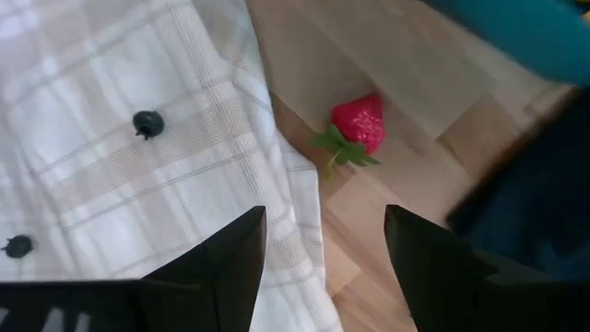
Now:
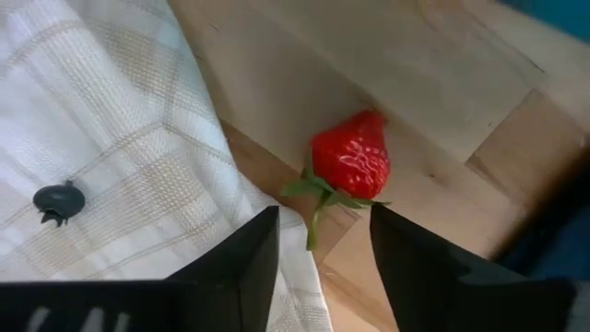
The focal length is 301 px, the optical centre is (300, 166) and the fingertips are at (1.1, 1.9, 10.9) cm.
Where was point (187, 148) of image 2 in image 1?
[243, 99]
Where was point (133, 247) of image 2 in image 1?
[192, 166]
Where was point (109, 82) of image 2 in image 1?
[205, 45]
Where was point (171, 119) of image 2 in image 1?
[236, 77]
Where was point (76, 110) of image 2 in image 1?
[179, 61]
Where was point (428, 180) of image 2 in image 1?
[408, 149]
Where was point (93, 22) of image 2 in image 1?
[199, 6]
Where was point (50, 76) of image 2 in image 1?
[168, 35]
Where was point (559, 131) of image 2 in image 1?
[502, 125]
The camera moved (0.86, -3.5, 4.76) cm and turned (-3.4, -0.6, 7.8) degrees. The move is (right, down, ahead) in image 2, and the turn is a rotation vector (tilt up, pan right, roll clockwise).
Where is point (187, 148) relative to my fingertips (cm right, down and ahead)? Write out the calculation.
Match in image 1: (243, 99)
Lens distortion: small
With the camera's turn undone = (243, 99) rotated by (3.4, 0.6, -7.8) degrees = (236, 89)
Disparity in y = 89 - 148 = -59 px
Pixels from centre = 89 - 166 = -77 px
Depth = (focal length * move down - pixels from centre * move ahead) / disparity = (301 * (-3.5) - (-77) * 4.76) / (-59) = (-1053.5 - (-366.52)) / (-59) = -686.98 / (-59) = 11.6 cm
Right of the camera = (x - centre x) * depth / focal length = (187 - 300) * 11.6 / 301 = -4.4 cm
Down from the camera = (y - centre y) * depth / focal length = (148 - 166) * 11.6 / 301 = -0.7 cm
From the fingertips = (right, down, depth) - fingertips = (-4.4, -0.7, 11.6) - (1.1, 1.9, 10.9) = (-5.5, -2.6, 0.7) cm
Between the fingers? no
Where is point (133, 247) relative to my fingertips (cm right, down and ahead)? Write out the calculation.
Match in image 1: (192, 166)
Lens distortion: small
With the camera's turn undone = (192, 166) rotated by (3.4, 0.6, -7.8) degrees = (195, 163)
Disparity in y = 163 - 247 = -84 px
Pixels from centre = 163 - 166 = -3 px
Depth = (focal length * move down - pixels from centre * move ahead) / disparity = (301 * (-3.5) - (-3) * 4.76) / (-84) = (-1053.5 - (-14.28)) / (-84) = -1039.22 / (-84) = 12.4 cm
Right of the camera = (x - centre x) * depth / focal length = (133 - 300) * 12.4 / 301 = -6.9 cm
Down from the camera = (y - centre y) * depth / focal length = (247 - 166) * 12.4 / 301 = 3.3 cm
From the fingertips = (right, down, depth) - fingertips = (-6.9, 3.3, 12.4) - (1.1, 1.9, 10.9) = (-8.0, 1.4, 1.5) cm
Between the fingers? no
